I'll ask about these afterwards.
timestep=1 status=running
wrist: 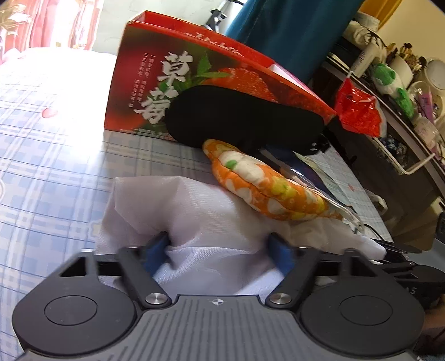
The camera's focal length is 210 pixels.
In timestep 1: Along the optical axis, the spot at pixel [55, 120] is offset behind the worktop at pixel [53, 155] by 2.7 cm.
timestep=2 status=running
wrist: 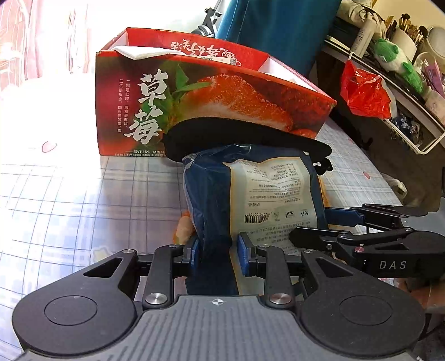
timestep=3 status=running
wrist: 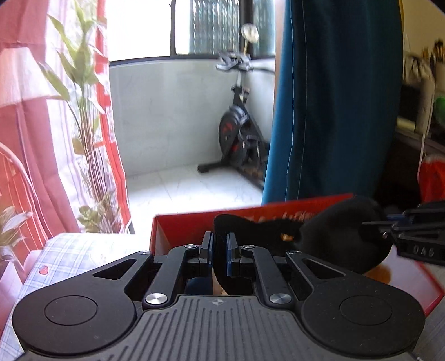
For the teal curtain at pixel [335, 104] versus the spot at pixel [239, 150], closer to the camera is the teal curtain at pixel [335, 104].
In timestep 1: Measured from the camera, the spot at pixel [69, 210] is 13.7 cm away.
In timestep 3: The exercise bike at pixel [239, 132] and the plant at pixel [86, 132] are 107.5 cm apart.
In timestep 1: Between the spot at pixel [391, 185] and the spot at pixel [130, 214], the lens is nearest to the spot at pixel [130, 214].
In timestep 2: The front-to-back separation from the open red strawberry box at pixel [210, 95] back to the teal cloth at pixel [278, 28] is 23.3 cm.
